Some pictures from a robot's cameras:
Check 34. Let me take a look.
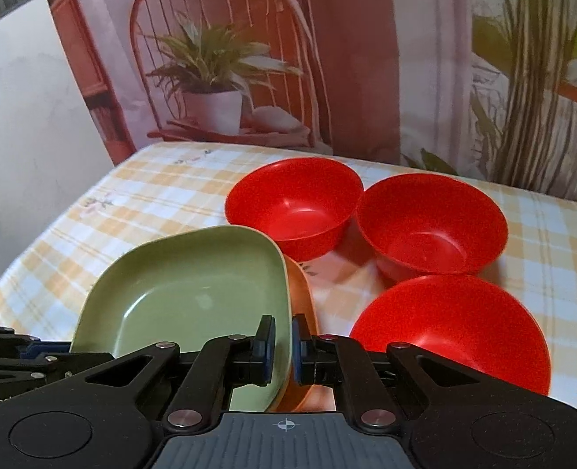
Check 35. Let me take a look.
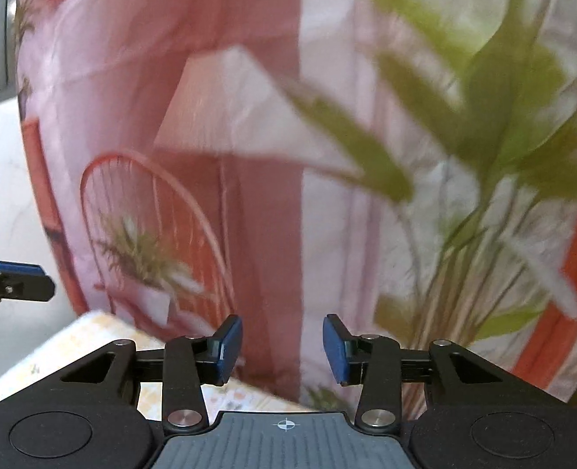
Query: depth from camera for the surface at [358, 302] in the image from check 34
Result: approx. 24.6cm
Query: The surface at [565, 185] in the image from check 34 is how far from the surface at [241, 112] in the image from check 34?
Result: approx. 52.8cm
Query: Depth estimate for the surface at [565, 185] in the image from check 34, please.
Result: approx. 31.6cm
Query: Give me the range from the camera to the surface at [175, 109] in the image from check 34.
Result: approx. 62.4cm
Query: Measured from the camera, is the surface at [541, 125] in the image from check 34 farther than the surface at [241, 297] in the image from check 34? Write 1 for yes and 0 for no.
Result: 1
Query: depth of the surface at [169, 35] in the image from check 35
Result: approx. 34.1cm
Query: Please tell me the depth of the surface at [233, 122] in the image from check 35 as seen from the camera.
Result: approx. 35.3cm
